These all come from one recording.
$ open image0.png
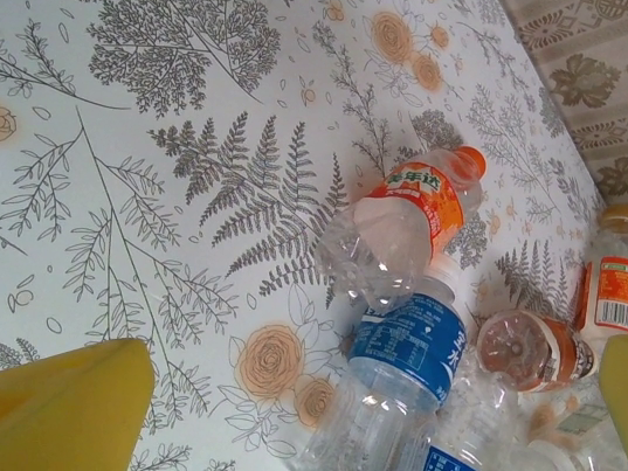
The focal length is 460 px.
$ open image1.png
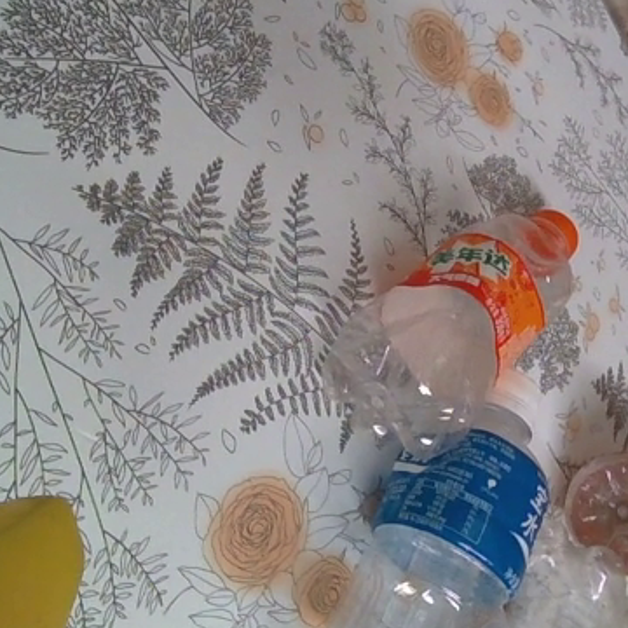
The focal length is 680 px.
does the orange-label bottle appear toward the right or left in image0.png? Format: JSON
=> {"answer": "right"}
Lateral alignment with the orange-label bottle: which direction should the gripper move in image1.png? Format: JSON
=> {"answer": "right"}
